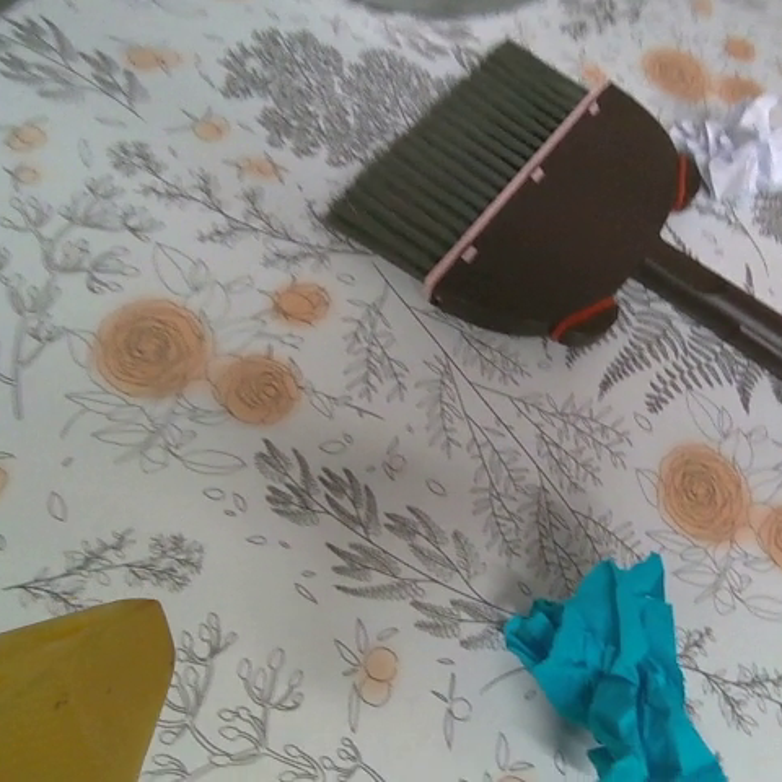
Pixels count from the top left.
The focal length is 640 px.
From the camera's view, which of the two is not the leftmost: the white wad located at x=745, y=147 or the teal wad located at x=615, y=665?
the white wad
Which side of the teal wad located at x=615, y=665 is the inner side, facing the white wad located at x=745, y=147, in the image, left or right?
right
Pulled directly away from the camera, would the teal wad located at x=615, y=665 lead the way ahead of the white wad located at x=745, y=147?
no
